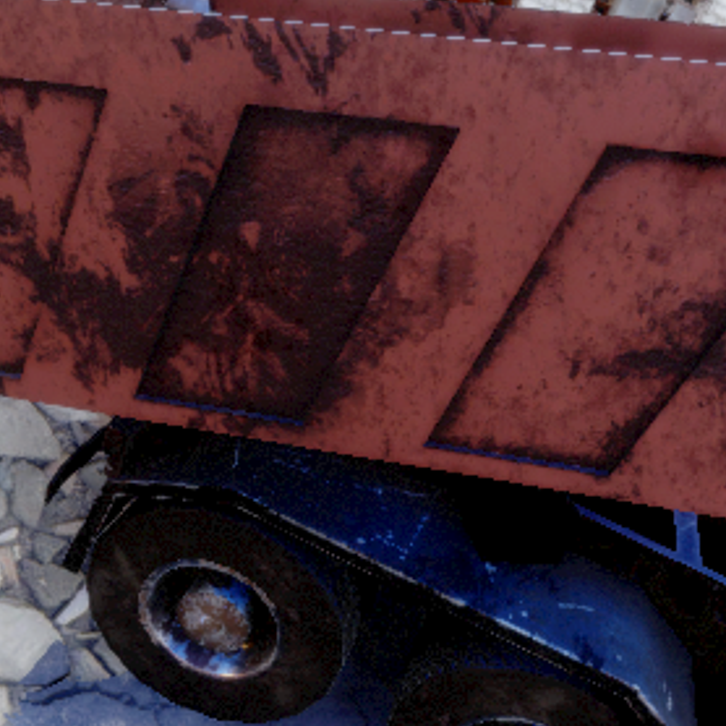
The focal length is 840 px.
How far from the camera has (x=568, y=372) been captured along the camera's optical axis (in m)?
2.76

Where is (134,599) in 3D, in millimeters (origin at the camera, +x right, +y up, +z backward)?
(-1040, -1107, -4035)

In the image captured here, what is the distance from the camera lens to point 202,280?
120 inches

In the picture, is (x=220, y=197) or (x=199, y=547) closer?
(x=220, y=197)

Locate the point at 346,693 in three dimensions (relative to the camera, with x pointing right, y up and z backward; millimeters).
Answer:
(-74, -1826, -4615)

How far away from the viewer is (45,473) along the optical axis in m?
5.05

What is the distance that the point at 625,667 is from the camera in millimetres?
3440

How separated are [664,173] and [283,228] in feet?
4.10

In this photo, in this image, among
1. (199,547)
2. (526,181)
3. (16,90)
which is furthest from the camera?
(199,547)

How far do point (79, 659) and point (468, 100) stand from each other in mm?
3355

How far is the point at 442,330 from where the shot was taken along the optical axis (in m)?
2.80

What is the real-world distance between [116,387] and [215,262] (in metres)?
0.68

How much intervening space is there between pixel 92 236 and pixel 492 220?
1.41 m

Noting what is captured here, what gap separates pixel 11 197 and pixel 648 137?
2195 mm

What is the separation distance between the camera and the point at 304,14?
217 inches

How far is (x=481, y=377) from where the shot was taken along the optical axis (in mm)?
2868

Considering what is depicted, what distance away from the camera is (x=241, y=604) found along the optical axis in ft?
12.8

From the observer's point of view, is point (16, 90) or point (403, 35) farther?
point (16, 90)

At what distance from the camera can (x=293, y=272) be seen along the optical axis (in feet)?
9.59

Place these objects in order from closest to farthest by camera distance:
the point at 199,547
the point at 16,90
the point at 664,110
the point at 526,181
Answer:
the point at 664,110 → the point at 526,181 → the point at 16,90 → the point at 199,547

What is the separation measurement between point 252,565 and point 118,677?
1.18m

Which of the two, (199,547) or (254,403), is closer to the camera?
(254,403)

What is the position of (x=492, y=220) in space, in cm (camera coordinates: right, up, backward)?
(42, 44, -260)
